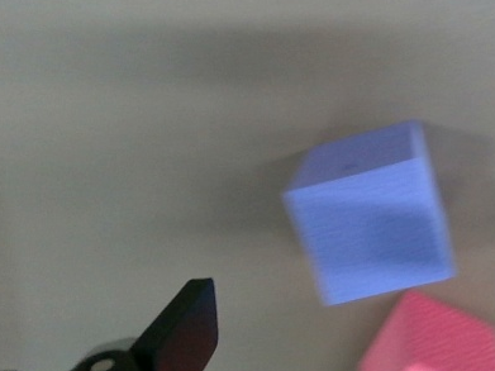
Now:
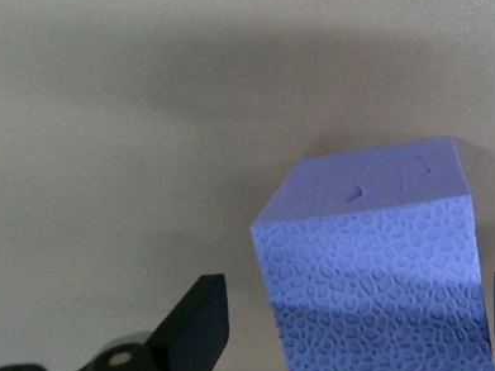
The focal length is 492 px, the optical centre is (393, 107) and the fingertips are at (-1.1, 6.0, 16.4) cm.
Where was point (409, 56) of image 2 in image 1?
[378, 48]
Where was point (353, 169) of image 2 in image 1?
[349, 149]
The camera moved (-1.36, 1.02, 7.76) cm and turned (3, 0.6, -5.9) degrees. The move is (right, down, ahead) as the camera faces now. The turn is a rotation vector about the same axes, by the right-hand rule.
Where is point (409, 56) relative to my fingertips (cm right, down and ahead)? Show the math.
Same point in image 1: (378, 48)
Lens distortion: small
With the camera's turn undone = (378, 48) rotated by (-3, -0.6, 5.9) degrees = (378, 72)
Parallax in x = 378 - 409 = -31 px
Pixels from centre = 378 - 393 = -15 px
Depth = (focal length * move right - pixels from centre * move ahead) / parallax = (492 * (-1.36) - (-15) * 7.76) / (-31) = (-669.12 - (-116.4)) / (-31) = -552.72 / (-31) = 17.8 cm
Right of the camera = (x - centre x) * depth / focal length = (409 - 393) * 17.8 / 492 = 0.6 cm
Down from the camera = (y - centre y) * depth / focal length = (56 - 107) * 17.8 / 492 = -1.8 cm
From the fingertips = (right, down, depth) - fingertips = (0.6, -1.8, 17.8) - (-1.1, 6.0, 16.4) = (1.7, -7.8, 1.4) cm
Between the fingers? no
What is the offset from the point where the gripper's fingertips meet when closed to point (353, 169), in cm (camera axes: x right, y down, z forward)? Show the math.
Same point in image 1: (349, 149)
Lens distortion: small
With the camera's turn undone = (349, 149) rotated by (-3, -0.6, 5.9) degrees = (338, 170)
Parallax in x = 338 - 353 = -15 px
Pixels from centre = 338 - 393 = -55 px
Depth = (focal length * move right - pixels from centre * move ahead) / parallax = (492 * (-1.36) - (-55) * 7.76) / (-15) = (-669.12 - (-426.8)) / (-15) = -242.32 / (-15) = 16.2 cm
Right of the camera = (x - centre x) * depth / focal length = (353 - 393) * 16.2 / 492 = -1.3 cm
Down from the camera = (y - centre y) * depth / focal length = (169 - 107) * 16.2 / 492 = 2.0 cm
From the fingertips = (right, down, depth) - fingertips = (-1.3, 2.0, 16.2) - (-1.1, 6.0, 16.4) = (-0.2, -4.0, -0.2) cm
Between the fingers? no
